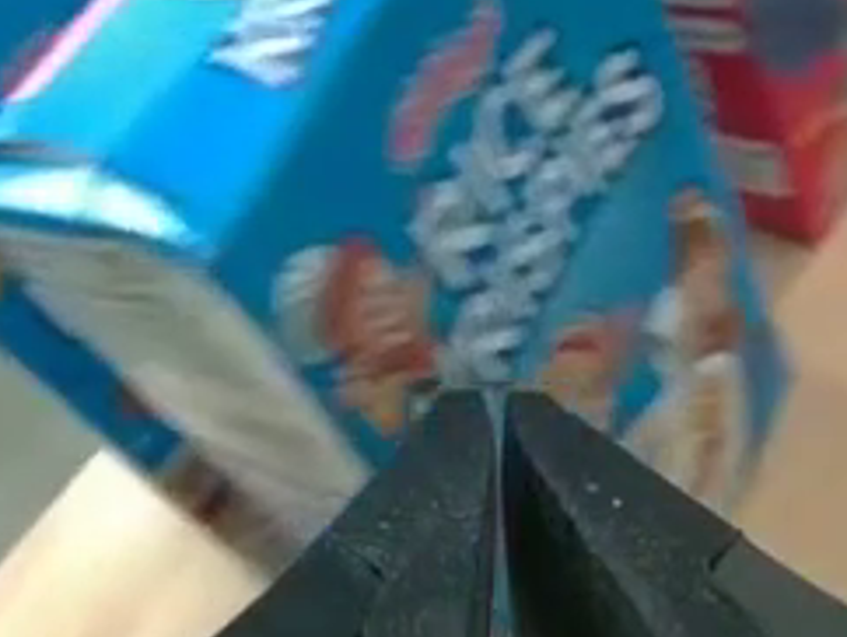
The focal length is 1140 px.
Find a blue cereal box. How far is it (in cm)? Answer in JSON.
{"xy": [348, 190], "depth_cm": 10.6}
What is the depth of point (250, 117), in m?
0.100
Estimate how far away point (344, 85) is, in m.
0.103
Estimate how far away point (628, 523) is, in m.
0.077
